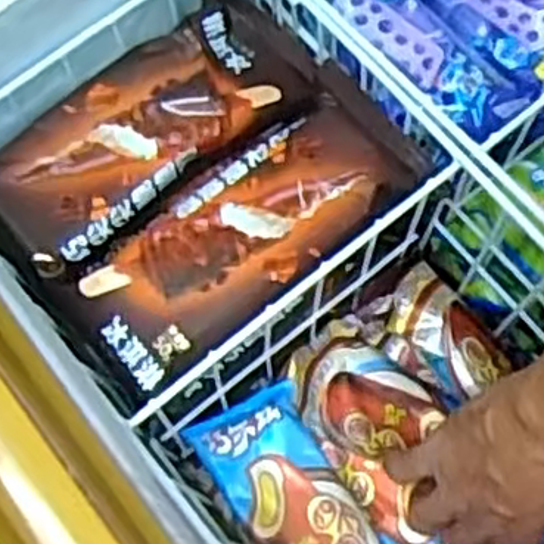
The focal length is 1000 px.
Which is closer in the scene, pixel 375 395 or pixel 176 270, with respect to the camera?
pixel 176 270

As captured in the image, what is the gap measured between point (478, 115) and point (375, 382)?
16.8 cm

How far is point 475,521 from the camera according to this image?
0.557 m

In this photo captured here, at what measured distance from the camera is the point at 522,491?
20.50 inches

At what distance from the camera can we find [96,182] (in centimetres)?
53.3

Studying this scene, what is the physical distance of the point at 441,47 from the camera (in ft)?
1.897

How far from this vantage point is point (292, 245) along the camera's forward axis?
19.90 inches

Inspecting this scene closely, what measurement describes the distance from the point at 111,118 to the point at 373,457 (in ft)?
0.871

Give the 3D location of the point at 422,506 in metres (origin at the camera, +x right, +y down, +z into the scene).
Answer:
(0.085, 0.132, 0.584)

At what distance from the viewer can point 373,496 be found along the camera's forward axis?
63.1 centimetres

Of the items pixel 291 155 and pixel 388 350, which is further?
pixel 388 350

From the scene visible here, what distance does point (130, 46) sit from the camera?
0.551 meters

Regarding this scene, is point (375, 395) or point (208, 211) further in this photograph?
point (375, 395)

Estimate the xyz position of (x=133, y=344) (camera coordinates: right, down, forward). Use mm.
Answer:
(-69, 35, 497)

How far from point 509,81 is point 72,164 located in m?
0.259

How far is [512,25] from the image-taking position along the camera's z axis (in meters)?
0.601

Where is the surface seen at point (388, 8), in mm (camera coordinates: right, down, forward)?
(68, -155, 582)

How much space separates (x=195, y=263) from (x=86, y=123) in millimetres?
105

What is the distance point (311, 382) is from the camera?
0.624 metres

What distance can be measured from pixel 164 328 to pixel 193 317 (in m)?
0.015

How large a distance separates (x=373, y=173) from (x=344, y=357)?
0.144 m
